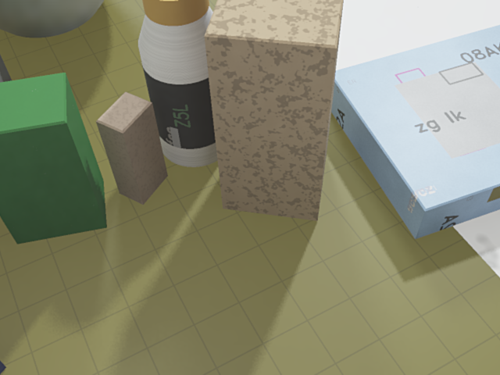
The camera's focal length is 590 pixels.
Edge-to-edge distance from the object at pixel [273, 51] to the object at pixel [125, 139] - 3.4 cm
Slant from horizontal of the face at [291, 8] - 0°
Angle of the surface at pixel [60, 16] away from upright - 37°
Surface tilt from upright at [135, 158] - 0°
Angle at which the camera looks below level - 52°
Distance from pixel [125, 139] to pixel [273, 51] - 8.8 cm
